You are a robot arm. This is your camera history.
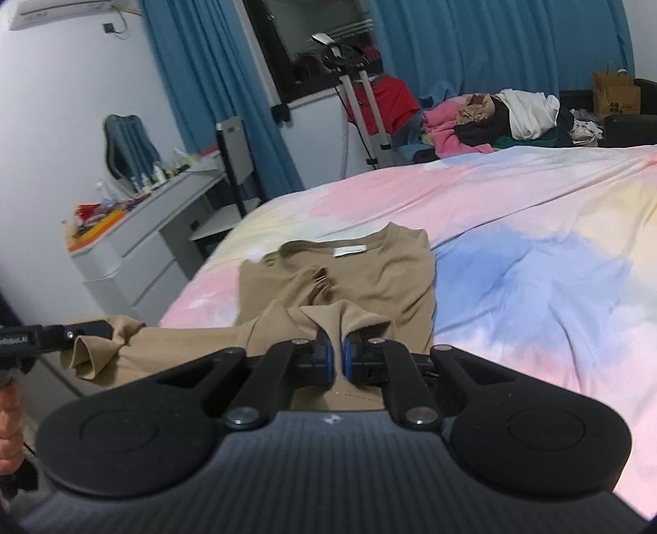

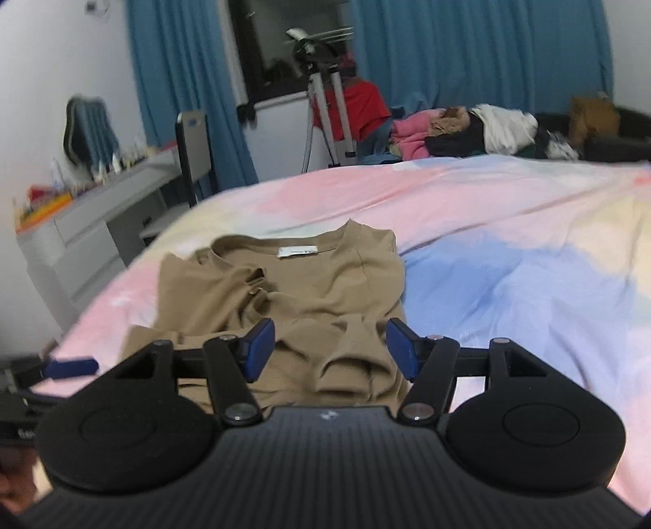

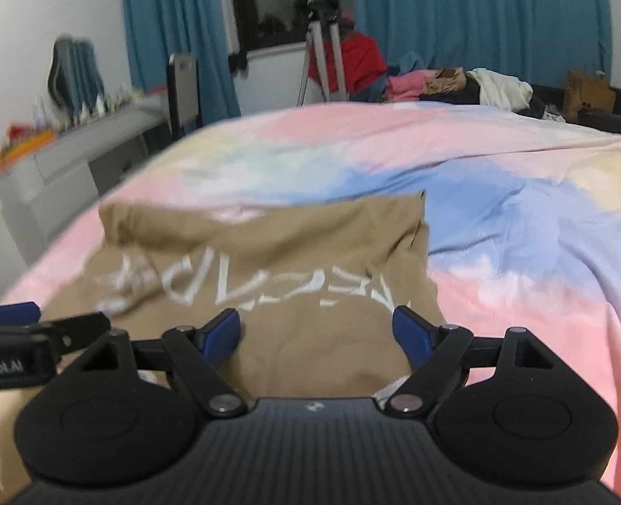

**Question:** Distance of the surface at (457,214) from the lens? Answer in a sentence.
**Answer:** The range from the camera to the surface at (457,214) is 30 cm.

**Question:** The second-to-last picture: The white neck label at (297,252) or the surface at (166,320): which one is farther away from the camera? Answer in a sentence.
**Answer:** Ranking the white neck label at (297,252) and the surface at (166,320) by depth, the farther comes out as the white neck label at (297,252).

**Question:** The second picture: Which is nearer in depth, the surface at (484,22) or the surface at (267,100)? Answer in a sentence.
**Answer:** Between the surface at (484,22) and the surface at (267,100), the one more in the foreground is the surface at (484,22).

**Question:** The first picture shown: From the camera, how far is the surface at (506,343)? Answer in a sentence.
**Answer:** The surface at (506,343) has a depth from the camera of 31 cm.

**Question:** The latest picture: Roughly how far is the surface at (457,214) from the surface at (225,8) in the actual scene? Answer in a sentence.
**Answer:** Taking depth into account, the surface at (457,214) and the surface at (225,8) are 188 cm apart.

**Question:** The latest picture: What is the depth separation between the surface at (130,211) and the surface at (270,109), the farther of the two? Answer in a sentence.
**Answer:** From the viewpoint, the surface at (270,109) is farther than the surface at (130,211) by approximately 149 cm.

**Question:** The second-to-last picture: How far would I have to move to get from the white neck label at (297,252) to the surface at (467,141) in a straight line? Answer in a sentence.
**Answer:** As the crow flies, the white neck label at (297,252) to the surface at (467,141) is 100 cm.

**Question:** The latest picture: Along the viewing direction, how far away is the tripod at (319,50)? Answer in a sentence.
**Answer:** The distance from the camera to the tripod at (319,50) comes out to 101 cm.

